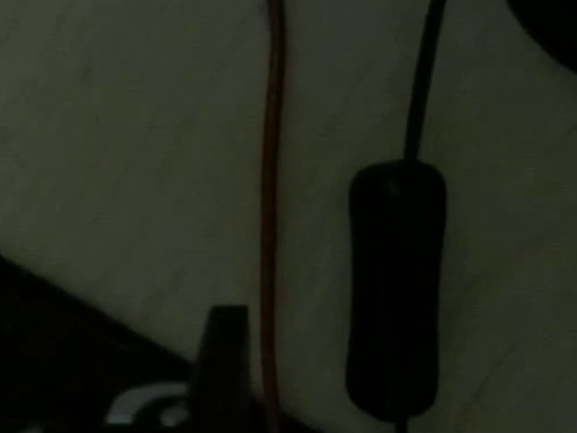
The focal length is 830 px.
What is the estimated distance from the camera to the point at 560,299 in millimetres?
223

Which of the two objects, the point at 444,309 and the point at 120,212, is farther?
the point at 444,309

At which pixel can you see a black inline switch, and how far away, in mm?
[398, 285], 194 mm

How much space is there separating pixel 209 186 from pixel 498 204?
76 mm

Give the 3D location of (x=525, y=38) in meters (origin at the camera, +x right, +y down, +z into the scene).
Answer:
(0.059, -0.044, 0.203)

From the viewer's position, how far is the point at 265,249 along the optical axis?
0.19 meters

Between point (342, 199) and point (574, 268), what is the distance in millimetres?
72

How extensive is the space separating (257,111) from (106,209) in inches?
1.55

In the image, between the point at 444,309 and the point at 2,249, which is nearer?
the point at 2,249

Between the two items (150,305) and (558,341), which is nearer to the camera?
(150,305)

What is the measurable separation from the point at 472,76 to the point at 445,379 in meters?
0.08

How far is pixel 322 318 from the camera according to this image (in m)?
0.20

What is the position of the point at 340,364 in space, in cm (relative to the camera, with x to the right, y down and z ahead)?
(1.3, 3.7, 20.6)

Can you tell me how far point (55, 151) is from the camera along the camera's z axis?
0.573 ft

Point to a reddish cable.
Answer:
(271, 117)

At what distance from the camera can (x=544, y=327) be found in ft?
0.73

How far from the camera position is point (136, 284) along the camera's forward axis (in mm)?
186

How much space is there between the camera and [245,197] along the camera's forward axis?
19.0 centimetres

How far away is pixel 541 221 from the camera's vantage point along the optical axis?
21.6 centimetres
